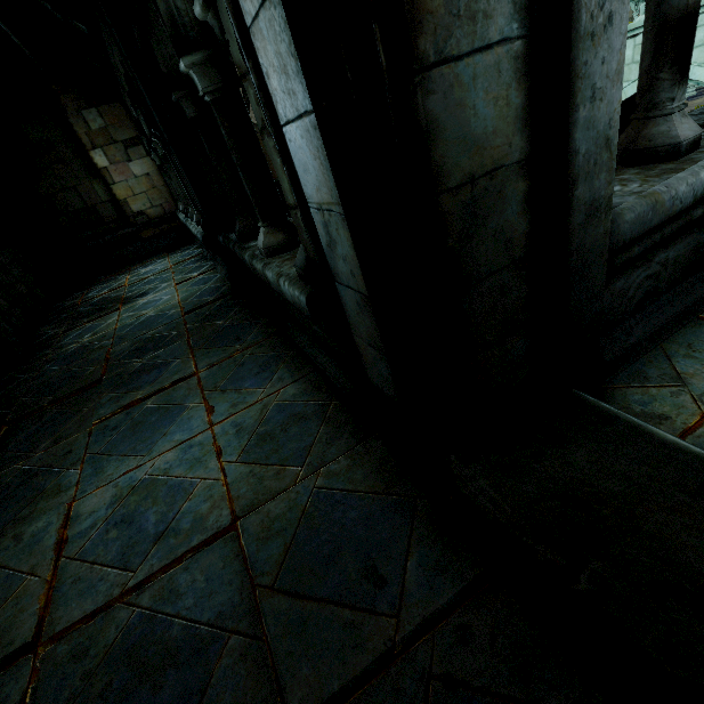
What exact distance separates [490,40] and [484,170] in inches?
13.5

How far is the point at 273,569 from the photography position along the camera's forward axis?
163 cm

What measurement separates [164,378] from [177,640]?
8.12ft

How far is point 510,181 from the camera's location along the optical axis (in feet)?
4.26

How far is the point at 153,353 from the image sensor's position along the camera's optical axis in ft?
14.1

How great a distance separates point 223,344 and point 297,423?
5.88 ft

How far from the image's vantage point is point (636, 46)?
1114 centimetres

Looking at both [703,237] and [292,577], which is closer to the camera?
[292,577]

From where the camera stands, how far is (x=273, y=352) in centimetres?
343

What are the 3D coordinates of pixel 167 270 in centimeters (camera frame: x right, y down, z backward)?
(-408, -178, -812)

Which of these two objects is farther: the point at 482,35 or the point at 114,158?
the point at 114,158

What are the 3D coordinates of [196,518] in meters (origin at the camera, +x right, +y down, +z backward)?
(-0.87, 0.94, -2.05)

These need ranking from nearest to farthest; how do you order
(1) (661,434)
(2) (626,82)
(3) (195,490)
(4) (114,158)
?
(1) (661,434)
(3) (195,490)
(4) (114,158)
(2) (626,82)

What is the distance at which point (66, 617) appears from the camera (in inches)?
69.8

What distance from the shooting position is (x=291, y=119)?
1408 mm

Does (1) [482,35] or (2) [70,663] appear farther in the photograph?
(2) [70,663]

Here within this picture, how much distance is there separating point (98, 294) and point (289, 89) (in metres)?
8.32

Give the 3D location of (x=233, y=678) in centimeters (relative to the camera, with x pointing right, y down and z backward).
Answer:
(-45, 124, -138)

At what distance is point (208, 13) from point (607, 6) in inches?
57.6

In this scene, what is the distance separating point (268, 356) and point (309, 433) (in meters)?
1.24

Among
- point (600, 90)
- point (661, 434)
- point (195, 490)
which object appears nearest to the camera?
point (600, 90)

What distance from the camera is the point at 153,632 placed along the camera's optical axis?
1615 mm

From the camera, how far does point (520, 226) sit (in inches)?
55.1
